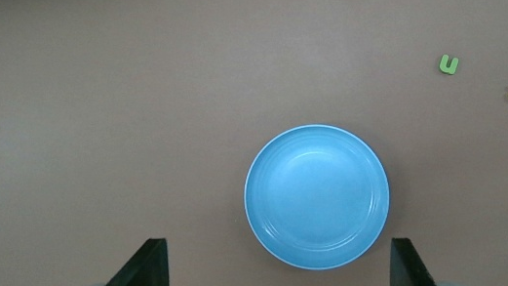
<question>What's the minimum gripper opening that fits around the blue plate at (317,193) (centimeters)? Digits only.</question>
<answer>19.8</answer>
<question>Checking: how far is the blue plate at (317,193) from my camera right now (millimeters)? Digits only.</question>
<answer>533</answer>
